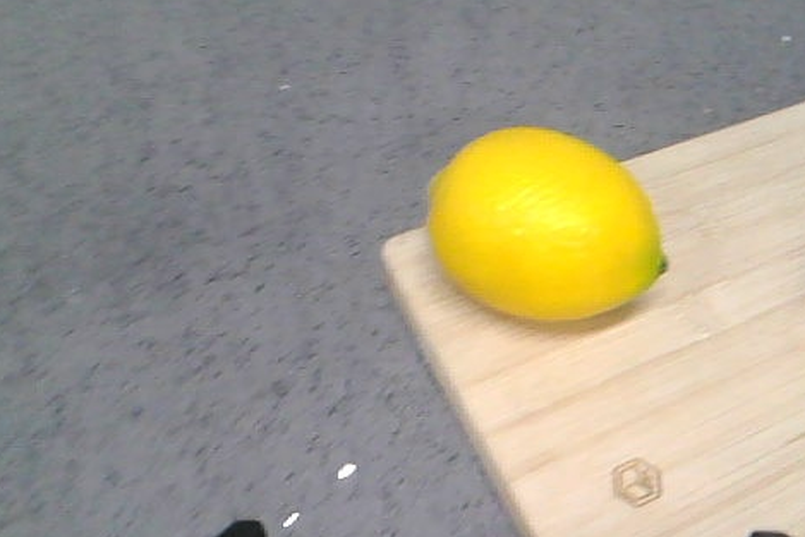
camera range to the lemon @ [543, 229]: 11.0 inches
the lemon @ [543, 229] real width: 3.0 inches
